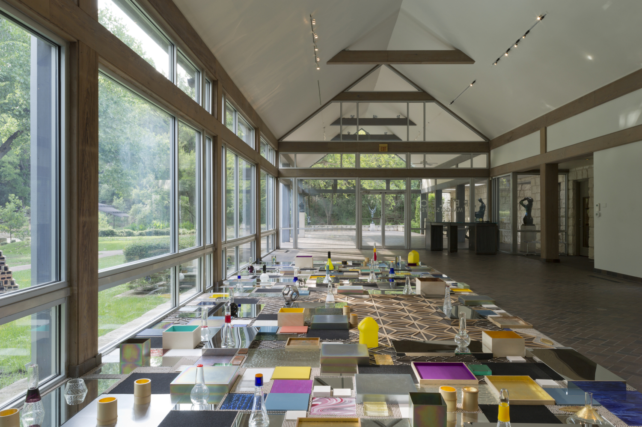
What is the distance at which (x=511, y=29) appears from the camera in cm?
765

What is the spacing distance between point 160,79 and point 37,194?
2.00 m

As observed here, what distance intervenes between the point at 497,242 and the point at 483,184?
197cm

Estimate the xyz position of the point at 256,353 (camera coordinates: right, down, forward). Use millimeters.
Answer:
(-460, 996, 2848)

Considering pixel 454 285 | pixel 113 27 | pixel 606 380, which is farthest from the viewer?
pixel 454 285

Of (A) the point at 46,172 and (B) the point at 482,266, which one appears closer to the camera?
(A) the point at 46,172

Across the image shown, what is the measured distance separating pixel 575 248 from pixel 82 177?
12.8 meters

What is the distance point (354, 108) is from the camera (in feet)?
42.3

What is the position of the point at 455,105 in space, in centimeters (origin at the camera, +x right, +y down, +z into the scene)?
(411, -332, 1223)

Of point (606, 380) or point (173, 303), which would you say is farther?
point (173, 303)

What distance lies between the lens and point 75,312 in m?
2.70

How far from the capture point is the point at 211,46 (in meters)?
5.57

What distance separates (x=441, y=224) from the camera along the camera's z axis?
12.4 meters

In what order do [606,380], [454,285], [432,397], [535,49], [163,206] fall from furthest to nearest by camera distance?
1. [535,49]
2. [454,285]
3. [163,206]
4. [606,380]
5. [432,397]

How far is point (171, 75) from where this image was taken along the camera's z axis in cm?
457

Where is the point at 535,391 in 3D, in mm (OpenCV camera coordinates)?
(1193, 990, 2217)

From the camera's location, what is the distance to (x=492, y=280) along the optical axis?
7121 millimetres

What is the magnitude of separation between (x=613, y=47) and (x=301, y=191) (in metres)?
8.76

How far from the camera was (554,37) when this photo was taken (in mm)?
7133

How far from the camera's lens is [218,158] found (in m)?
6.14

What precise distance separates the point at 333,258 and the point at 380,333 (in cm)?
698

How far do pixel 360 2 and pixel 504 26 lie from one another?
9.26 feet

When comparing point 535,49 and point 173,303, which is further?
point 535,49
